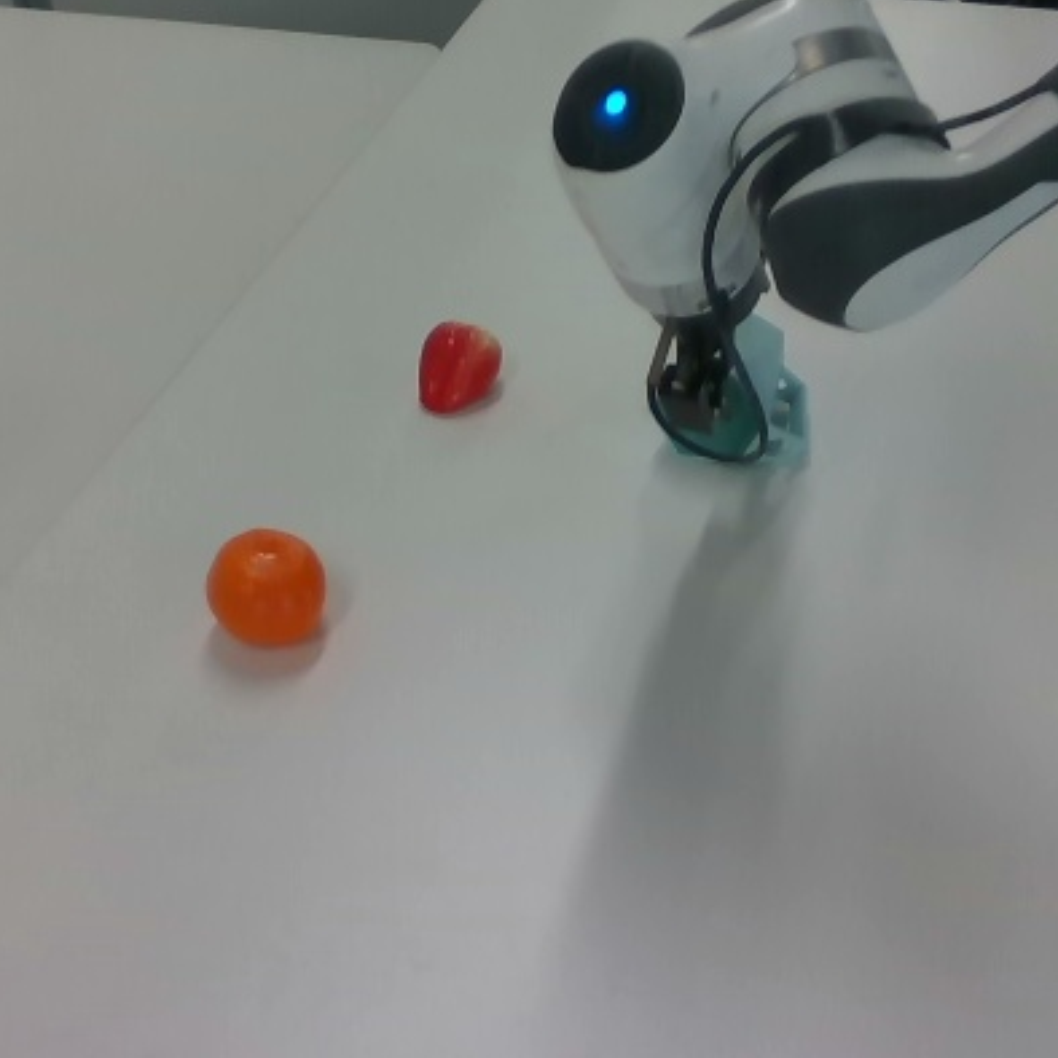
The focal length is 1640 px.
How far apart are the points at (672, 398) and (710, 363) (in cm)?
4.7
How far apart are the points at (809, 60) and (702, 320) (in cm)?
20.2
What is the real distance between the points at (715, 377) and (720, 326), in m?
0.069
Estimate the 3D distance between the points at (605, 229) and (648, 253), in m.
0.031
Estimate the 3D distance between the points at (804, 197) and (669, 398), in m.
0.246
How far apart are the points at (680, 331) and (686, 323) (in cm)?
1.4
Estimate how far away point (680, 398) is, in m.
1.006
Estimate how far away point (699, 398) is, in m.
1.003
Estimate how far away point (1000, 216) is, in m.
0.769
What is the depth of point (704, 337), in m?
0.983
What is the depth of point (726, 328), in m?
0.978
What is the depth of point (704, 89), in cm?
78.7
